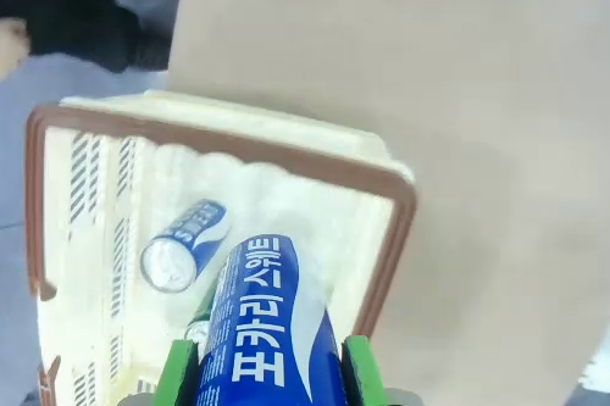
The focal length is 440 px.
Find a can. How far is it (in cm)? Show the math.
Pixel: (177, 255)
Endpoints: (168, 226), (206, 264)
Apparent size = sqrt((206 - 168)^2 + (264 - 226)^2) = 54 px
Actual size: about 4.6 cm
Distance = focal length * actual size / apparent size = 440 * 4.6 / 54 = 37.5 cm
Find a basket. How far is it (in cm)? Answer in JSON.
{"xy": [117, 165], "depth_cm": 39.8}
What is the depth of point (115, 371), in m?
0.54
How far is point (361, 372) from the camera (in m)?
0.12
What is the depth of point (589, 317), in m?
0.42
